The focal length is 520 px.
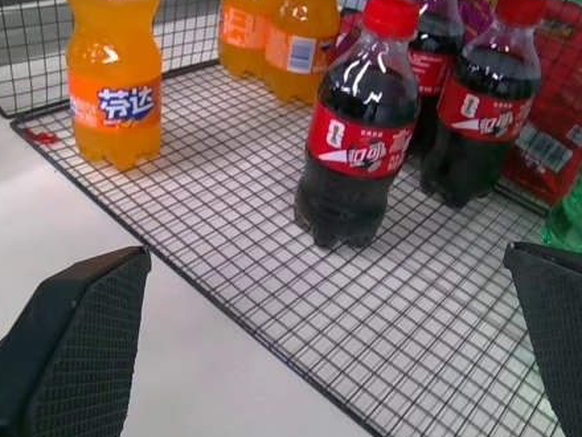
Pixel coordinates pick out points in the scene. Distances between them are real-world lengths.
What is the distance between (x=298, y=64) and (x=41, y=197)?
0.240 metres

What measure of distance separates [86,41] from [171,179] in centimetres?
10.7

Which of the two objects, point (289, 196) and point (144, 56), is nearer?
point (144, 56)

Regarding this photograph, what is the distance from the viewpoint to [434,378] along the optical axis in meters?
0.284

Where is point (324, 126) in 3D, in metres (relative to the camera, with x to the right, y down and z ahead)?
(0.019, -0.052, 0.301)

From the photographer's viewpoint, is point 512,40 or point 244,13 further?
point 244,13

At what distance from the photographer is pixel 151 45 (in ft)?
1.127

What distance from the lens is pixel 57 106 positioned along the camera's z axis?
0.427m

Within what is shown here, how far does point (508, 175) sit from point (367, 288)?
0.655ft

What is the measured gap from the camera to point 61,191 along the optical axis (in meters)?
0.351

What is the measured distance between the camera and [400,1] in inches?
10.74

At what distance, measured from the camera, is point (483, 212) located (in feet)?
1.361

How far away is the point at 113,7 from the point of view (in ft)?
1.032

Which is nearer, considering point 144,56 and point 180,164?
point 144,56

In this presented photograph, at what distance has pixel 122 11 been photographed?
0.318 metres

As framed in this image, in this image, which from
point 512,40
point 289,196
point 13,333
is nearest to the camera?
point 13,333

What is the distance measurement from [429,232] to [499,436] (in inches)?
6.27

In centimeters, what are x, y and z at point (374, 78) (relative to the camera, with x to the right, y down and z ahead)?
(4.5, -7.5, 28.5)

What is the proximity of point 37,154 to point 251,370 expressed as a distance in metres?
0.233

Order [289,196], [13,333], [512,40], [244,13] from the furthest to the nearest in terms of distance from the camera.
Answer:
[244,13] → [289,196] → [512,40] → [13,333]

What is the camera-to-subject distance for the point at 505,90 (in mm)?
342

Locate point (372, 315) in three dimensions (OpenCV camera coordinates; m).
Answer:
(0.049, 0.058, 0.315)

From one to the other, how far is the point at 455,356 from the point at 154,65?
0.264 meters
